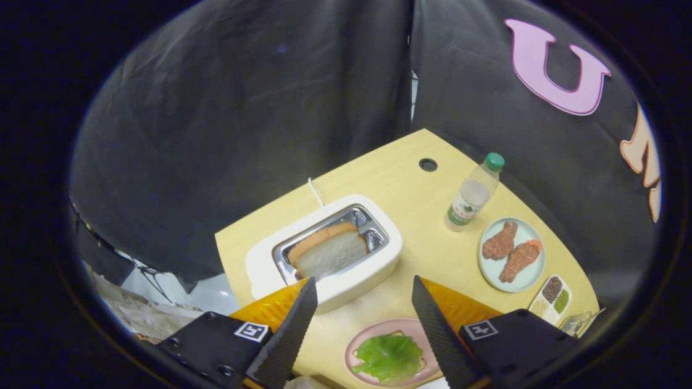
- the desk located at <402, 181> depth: 20.6 inches
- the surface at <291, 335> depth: 2.9 inches
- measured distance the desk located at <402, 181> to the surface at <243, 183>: 21.0 inches
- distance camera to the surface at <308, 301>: 4.6 inches
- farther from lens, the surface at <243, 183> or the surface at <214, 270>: the surface at <214, 270>
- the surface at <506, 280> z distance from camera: 11.3 inches
